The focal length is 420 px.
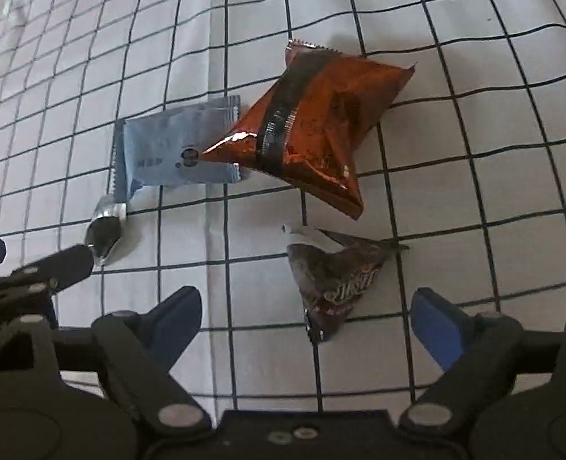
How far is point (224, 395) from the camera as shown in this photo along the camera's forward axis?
0.720 feet

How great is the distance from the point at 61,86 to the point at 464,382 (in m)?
0.385

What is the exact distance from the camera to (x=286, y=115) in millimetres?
188

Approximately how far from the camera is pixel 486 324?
89 mm

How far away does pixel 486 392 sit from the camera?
0.063 m

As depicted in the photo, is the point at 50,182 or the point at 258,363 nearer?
the point at 258,363

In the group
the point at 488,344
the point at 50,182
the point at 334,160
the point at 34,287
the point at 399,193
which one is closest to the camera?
the point at 488,344

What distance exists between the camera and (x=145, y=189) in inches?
10.54

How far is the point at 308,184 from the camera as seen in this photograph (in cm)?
19.3

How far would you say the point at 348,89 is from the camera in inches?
7.52

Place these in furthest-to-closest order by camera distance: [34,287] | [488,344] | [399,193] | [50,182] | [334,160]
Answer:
[50,182] > [399,193] > [334,160] > [34,287] > [488,344]

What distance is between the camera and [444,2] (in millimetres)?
231

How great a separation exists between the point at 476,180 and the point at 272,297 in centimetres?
12.5

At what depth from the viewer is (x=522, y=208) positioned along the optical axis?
0.627ft

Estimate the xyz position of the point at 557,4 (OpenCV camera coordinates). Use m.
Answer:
(0.180, -0.146, 0.205)

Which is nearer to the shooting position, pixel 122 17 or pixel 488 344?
pixel 488 344

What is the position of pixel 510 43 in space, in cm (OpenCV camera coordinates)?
(13.9, -11.2, 21.2)

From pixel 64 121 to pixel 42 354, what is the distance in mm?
302

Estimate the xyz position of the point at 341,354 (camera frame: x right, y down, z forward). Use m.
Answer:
(0.029, 0.063, 0.206)

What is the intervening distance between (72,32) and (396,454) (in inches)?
17.13

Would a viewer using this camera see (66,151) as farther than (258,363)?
Yes

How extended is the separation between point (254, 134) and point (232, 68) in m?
0.101

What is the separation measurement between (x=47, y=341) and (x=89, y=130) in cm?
26.8
